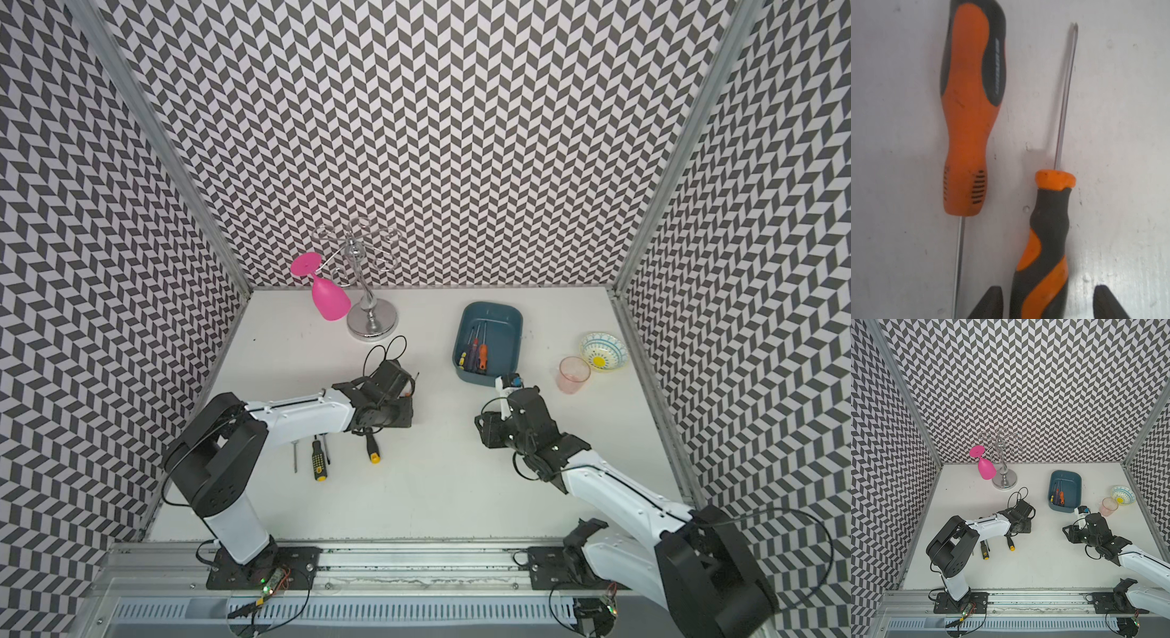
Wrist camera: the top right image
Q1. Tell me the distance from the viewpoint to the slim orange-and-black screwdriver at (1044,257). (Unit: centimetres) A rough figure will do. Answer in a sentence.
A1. The depth is 9 cm.

